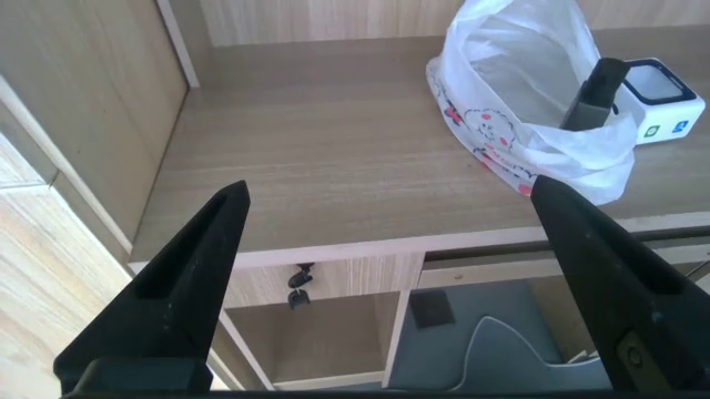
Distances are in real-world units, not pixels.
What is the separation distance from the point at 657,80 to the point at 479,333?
747 millimetres

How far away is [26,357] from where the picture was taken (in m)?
0.479

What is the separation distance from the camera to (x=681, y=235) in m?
0.466

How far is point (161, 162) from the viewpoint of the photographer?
44.1 centimetres

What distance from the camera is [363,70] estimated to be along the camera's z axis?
576 millimetres

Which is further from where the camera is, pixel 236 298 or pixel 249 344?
pixel 249 344

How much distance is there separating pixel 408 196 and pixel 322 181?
100mm

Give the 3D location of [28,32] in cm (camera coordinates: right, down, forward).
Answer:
(-22.5, -12.6, 25.2)

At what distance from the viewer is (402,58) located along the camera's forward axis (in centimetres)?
60.2

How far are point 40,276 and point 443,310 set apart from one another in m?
0.921

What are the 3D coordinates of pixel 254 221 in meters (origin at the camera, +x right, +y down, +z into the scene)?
(-0.104, 0.010, 0.384)

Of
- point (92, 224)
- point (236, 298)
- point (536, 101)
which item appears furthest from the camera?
point (536, 101)

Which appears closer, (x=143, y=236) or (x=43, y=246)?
(x=43, y=246)

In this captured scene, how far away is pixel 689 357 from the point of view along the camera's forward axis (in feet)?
0.219

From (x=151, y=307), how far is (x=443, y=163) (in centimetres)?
40.3

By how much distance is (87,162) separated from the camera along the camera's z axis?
11.99 inches

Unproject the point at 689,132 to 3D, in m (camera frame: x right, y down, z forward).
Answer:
(0.454, -0.110, 0.491)

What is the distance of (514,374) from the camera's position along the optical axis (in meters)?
0.951

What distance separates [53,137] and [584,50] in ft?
1.847

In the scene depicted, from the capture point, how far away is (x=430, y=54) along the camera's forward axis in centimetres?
61.0

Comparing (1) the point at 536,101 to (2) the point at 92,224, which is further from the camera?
(1) the point at 536,101

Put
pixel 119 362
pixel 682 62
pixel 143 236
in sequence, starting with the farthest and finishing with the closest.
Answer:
pixel 682 62, pixel 143 236, pixel 119 362

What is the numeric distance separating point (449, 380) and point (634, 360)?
38.02 inches
